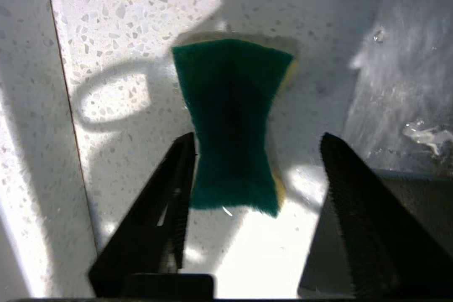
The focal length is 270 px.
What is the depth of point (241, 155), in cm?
14.9
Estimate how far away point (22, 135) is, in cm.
12.4
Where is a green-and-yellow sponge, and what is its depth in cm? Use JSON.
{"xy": [231, 121], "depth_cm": 14.0}
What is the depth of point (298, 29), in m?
0.131
